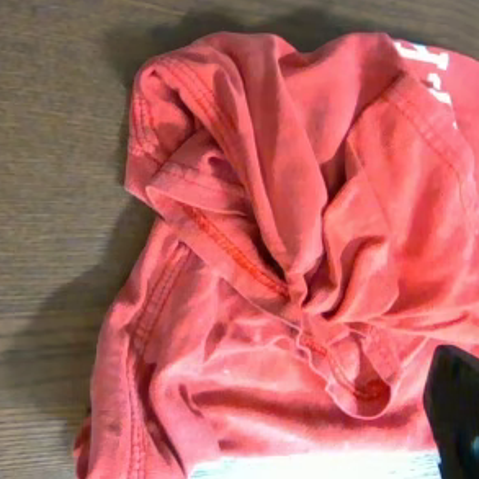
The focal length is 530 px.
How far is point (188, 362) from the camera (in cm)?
22.3
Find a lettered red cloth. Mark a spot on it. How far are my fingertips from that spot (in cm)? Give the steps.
Where the fingertips would meet: pixel (167, 377), depth ≈ 9.5 cm
Lettered red cloth: pixel (406, 211), depth ≈ 24.2 cm
Ahead = object depth - fingertip depth = 24.2 - 9.5 = 14.7 cm
Right of the fingertips ≈ 10.8 cm
Down from the fingertips ≈ -2.4 cm
Total distance = √(ahead² + right² + down²) = √(14.7² + 10.8² + (-2.4)²) = 18.4 cm
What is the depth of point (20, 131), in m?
0.22
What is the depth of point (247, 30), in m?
0.26
